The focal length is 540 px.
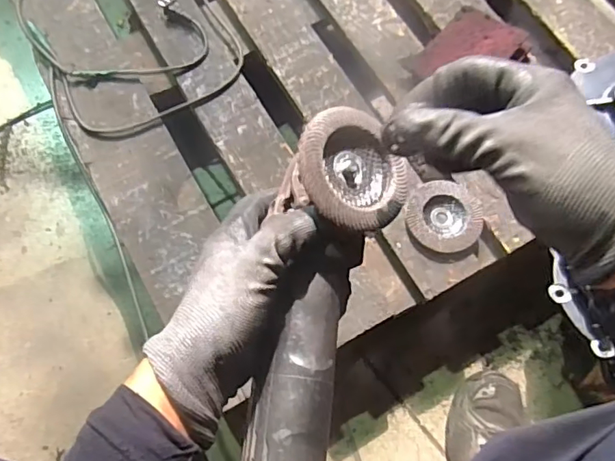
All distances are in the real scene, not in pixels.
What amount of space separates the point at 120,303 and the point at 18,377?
175 mm

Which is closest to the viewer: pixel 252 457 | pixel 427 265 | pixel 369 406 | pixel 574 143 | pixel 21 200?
pixel 574 143

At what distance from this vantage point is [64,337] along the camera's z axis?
766 mm

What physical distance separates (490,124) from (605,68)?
608mm

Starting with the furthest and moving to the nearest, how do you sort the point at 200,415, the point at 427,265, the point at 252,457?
the point at 427,265, the point at 252,457, the point at 200,415

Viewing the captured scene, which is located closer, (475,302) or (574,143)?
(574,143)

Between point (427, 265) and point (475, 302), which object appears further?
point (475, 302)

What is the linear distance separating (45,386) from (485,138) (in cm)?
70.6

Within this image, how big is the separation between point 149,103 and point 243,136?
141mm

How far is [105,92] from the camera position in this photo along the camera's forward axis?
2.427ft

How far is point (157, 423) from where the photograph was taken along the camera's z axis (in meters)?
0.292

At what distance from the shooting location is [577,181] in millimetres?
274

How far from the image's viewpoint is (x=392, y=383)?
77.4 centimetres

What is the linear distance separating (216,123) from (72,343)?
0.382m

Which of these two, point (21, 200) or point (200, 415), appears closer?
point (200, 415)

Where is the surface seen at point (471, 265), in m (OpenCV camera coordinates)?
(0.208, 0.045, 0.701)

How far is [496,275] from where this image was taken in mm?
822

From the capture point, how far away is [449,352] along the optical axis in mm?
794

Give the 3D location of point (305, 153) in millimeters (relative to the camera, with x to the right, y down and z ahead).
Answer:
(-2, -50, 348)

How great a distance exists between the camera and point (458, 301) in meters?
0.816

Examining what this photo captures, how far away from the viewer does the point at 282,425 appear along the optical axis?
0.338 metres

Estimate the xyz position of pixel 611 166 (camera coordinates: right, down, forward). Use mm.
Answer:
(148, -31, 272)

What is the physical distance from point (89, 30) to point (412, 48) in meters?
0.472
